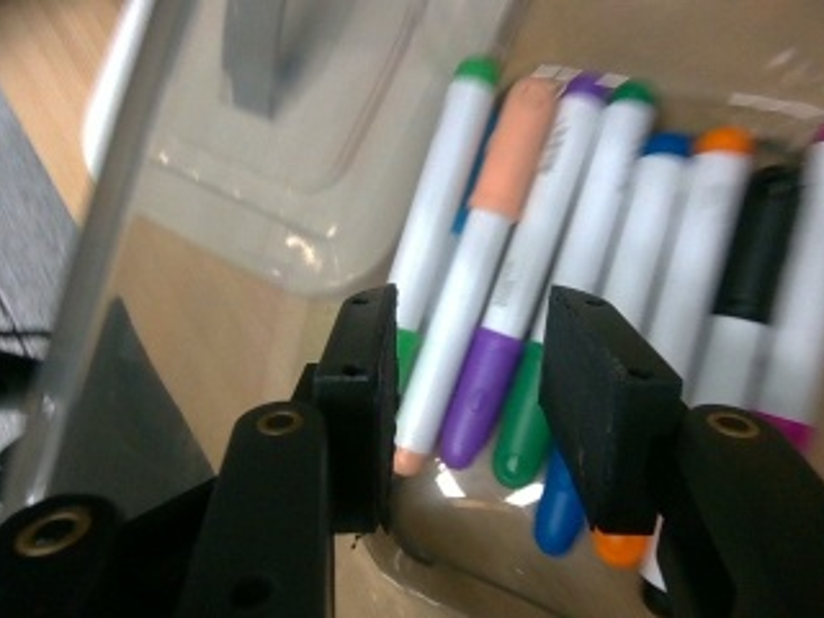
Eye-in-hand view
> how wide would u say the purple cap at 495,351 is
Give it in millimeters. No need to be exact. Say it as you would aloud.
Sixteen millimetres
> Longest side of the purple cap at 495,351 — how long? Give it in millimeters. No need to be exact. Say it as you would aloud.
Forty-five millimetres
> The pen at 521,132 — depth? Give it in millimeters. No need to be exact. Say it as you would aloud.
One hundred seventy-eight millimetres
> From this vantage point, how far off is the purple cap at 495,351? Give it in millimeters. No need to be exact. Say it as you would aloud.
One hundred eighty-one millimetres
